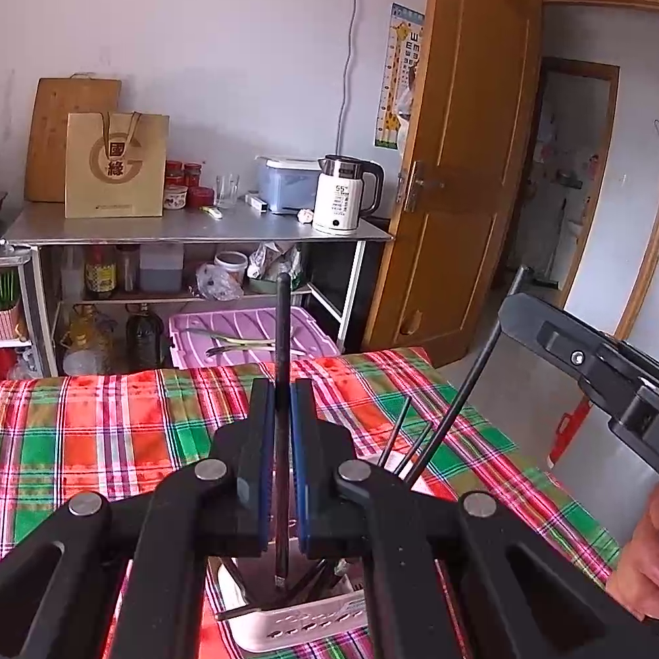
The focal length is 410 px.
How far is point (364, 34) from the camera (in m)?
1.460
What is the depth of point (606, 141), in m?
2.005
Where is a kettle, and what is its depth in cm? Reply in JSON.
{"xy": [339, 200], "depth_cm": 123.1}
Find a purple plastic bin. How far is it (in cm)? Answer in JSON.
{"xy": [243, 322], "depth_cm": 148.6}
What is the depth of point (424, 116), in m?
1.219
